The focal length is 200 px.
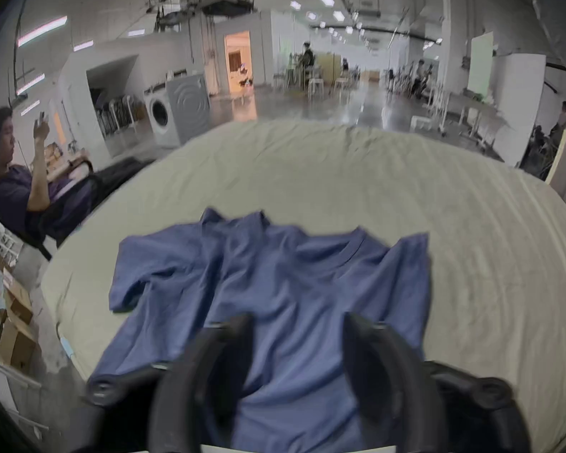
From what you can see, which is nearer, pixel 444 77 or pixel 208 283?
pixel 208 283

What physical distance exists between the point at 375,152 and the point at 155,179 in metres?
0.701

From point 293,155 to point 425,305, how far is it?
504mm

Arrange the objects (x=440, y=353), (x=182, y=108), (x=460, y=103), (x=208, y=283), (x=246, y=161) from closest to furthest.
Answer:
(x=440, y=353)
(x=208, y=283)
(x=246, y=161)
(x=182, y=108)
(x=460, y=103)

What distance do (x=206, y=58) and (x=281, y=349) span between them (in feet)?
26.392

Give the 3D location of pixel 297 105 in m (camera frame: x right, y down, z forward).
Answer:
(0.240, -2.299, 3.421)

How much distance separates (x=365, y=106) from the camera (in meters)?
3.173

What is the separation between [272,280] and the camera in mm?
273

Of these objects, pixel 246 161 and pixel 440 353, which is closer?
pixel 440 353

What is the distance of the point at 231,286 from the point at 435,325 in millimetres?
286

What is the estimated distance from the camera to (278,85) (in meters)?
5.196

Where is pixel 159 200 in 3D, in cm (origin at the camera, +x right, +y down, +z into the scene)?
(-32.5, -6.6, 47.2)

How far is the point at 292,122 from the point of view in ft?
2.758

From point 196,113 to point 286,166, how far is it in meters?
2.251

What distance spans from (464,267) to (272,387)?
34.1cm

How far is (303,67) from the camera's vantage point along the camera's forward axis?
449.9cm

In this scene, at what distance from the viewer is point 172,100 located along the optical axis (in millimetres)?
1719

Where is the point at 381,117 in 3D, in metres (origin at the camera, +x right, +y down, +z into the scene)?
(1.498, -1.703, 2.617)

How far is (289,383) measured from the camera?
18.2 centimetres

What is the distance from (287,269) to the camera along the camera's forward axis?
0.284 metres

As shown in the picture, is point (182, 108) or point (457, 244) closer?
point (457, 244)

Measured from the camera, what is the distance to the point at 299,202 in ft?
1.328

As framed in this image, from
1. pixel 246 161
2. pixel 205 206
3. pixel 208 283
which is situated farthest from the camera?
pixel 246 161
